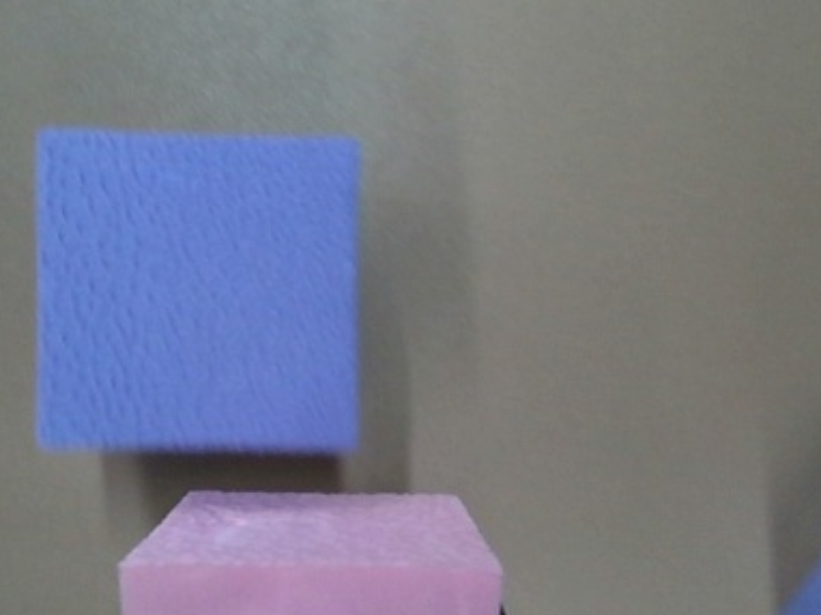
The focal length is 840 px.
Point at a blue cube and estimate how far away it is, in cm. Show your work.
Pixel: (198, 256)
Opposite edges: (40, 290), (356, 292)
Size in the image = sqrt((356 - 40)^2 + (292 - 290)^2) = 316 px
Real size: about 5.8 cm
Depth = focal length * real size / size in the image = 840 * 5.8 / 316 = 15.4 cm
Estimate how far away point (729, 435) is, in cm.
23.1
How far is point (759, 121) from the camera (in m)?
0.229
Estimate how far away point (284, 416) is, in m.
0.158
